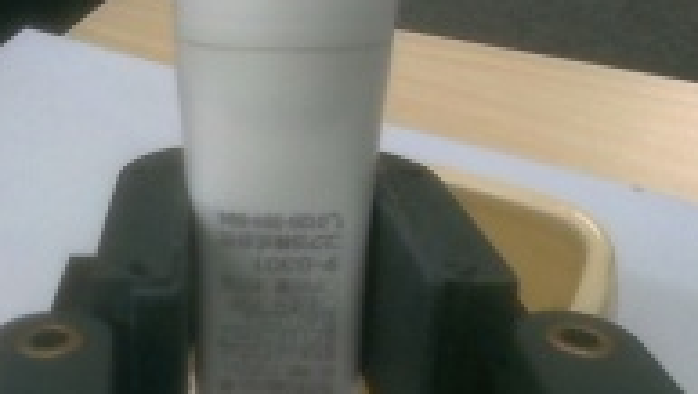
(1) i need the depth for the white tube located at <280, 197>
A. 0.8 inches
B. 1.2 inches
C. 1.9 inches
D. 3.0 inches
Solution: D. 3.0 inches
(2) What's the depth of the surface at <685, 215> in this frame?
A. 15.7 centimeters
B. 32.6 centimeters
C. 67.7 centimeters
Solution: B. 32.6 centimeters
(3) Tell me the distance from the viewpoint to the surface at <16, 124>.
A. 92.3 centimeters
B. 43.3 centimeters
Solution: B. 43.3 centimeters
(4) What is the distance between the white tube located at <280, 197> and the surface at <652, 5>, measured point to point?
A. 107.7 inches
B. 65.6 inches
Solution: B. 65.6 inches
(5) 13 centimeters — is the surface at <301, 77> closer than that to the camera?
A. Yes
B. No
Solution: A. Yes
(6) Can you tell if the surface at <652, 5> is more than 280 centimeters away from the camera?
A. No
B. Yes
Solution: A. No
